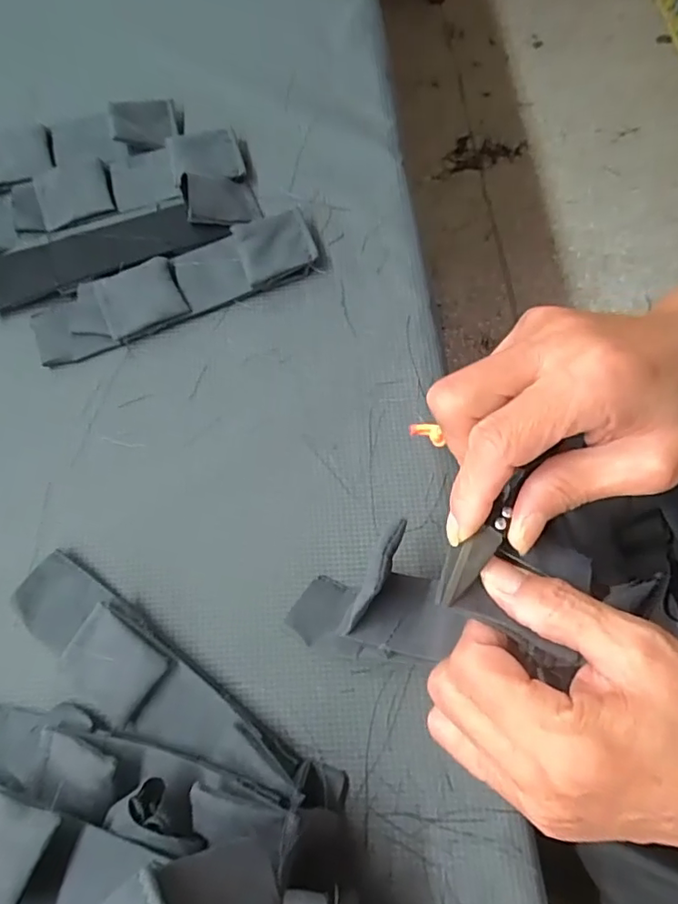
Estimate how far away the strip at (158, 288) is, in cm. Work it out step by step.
Edges: (35, 341), (312, 236)
Real size: about 20.0 cm
Size in pixels = sqrt((312 - 35)^2 + (341 - 236)^2) = 296 px
Focal length: about 550 px
Distance from the camera = focal length * real size / size in pixels = 550 * 20.0 / 296 = 37.2 cm
